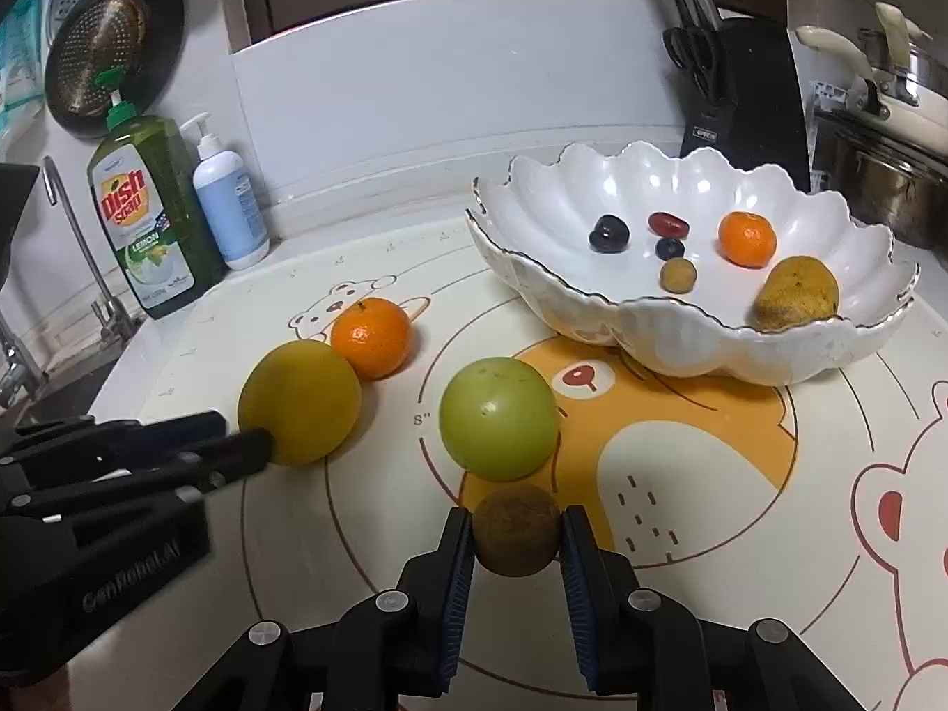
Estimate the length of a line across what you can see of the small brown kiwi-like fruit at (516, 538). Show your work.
True size: about 2.6 cm
Edge pixels: (514, 483), (519, 577)
Apparent size = sqrt((519 - 514)^2 + (577 - 483)^2) = 94 px
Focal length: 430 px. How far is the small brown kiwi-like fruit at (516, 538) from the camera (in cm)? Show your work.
Distance from the camera = focal length * true size / apparent size = 430 * 2.6 / 94 = 11.9 cm
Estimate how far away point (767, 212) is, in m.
0.28
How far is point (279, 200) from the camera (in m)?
0.41
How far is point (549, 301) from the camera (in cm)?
17.8
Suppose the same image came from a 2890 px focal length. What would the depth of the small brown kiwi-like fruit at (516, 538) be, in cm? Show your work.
Distance from the camera = focal length * true size / apparent size = 2890 * 2.6 / 94 = 79.9 cm
